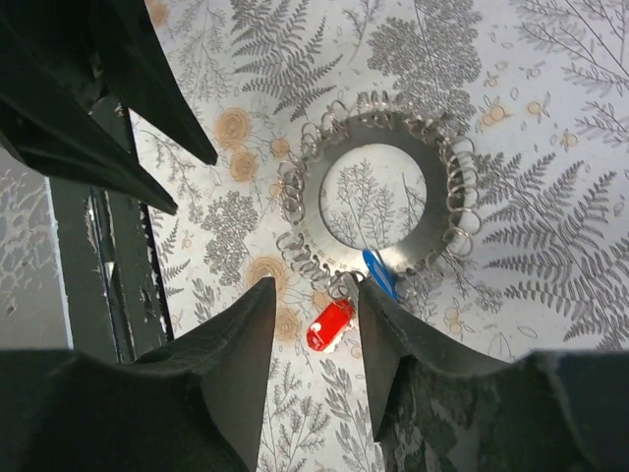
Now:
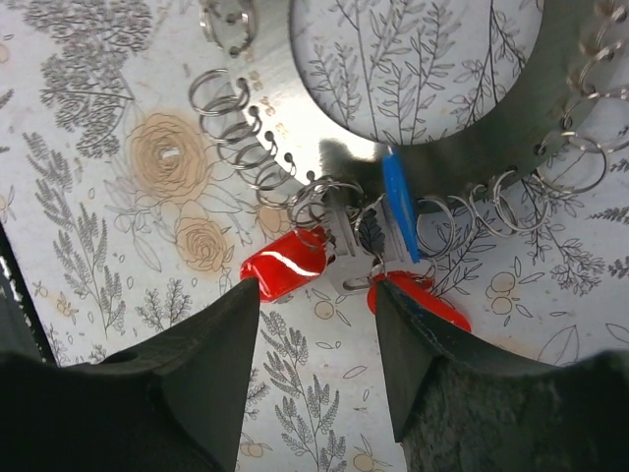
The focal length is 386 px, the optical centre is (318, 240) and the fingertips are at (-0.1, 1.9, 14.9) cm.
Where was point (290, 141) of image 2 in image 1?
[325, 257]
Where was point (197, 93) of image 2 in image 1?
[279, 243]
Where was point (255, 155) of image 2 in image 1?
[309, 266]
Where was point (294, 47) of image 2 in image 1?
[322, 216]
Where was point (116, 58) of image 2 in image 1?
[241, 235]
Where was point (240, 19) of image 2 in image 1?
[297, 209]
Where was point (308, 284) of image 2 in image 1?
[344, 335]
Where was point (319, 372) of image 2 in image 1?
[360, 397]
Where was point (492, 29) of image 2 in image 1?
[408, 194]
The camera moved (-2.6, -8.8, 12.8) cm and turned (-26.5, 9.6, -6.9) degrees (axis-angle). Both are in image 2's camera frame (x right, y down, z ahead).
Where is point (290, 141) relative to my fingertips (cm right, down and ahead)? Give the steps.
In image 1: (325, 257)
Lens distortion: small
With the camera's turn undone = (325, 257) rotated by (26.5, -9.6, 6.9) degrees = (266, 64)
Shift in y = 64 − 141 = -77 px
Pixels from centre = 64 − 240 = -176 px
Depth = (focal length × move down − pixels from centre × move ahead) / shift = (386 × (-8.8) − (-176) × 12.8) / (-77) = (-3396.8 − (-2252.8)) / (-77) = -1144 / (-77) = 14.9 cm
Right of the camera = (x − centre x) × depth / focal length = (290 − 318) × 14.9 / 386 = -1.1 cm
Down from the camera = (y − centre y) × depth / focal length = (141 − 240) × 14.9 / 386 = -3.8 cm
From the fingertips = (right, down, depth) − fingertips = (-1.1, -3.8, 14.9) − (-0.1, 1.9, 14.9) = (-1.0, -5.7, 0.0) cm
Between the fingers? no
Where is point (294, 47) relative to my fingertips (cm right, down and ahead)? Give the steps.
In image 1: (322, 216)
Lens distortion: small, but the shift is too small to rely on once the turn is undone
Depth by eye ≈ 14.7 cm
Right of the camera = (x − centre x) × depth / focal length = (294 − 318) × 14.7 / 386 = -0.9 cm
Down from the camera = (y − centre y) × depth / focal length = (47 − 240) × 14.7 / 386 = -7.3 cm
From the fingertips = (right, down, depth) − fingertips = (-0.9, -7.3, 14.7) − (-0.1, 1.9, 14.9) = (-0.8, -9.2, -0.2) cm
Between the fingers? no
